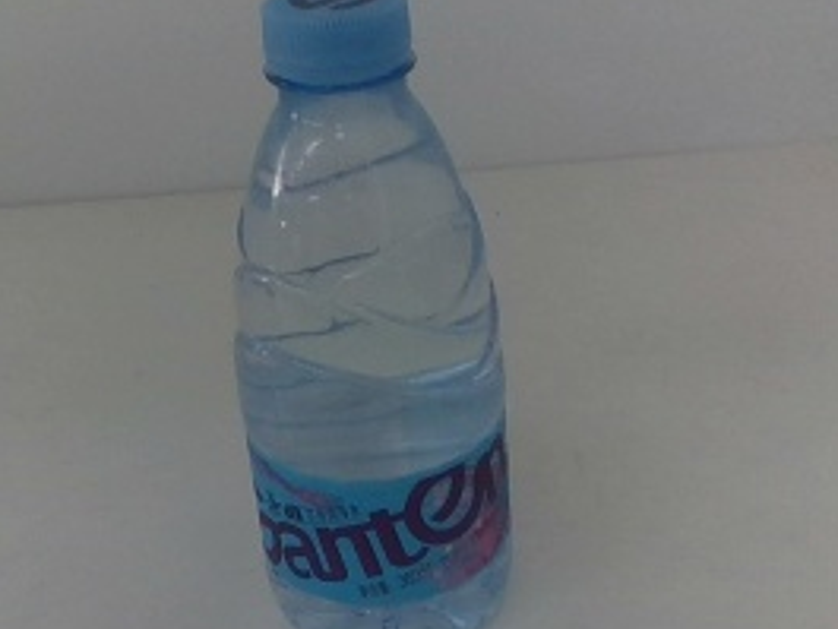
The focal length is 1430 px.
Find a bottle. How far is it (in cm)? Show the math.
Position in the image: (368, 301)
Opposite edges: (238, 334), (493, 306)
Apparent span = sqrt((493 - 238)**2 + (334 - 306)**2) = 257 px
Actual span ~ 6.0 cm
Depth = focal length * actual span / apparent span = 1430 * 6.0 / 257 = 33.4 cm
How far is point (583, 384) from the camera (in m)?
0.476
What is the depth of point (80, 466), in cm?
45.5
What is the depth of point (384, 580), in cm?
34.6
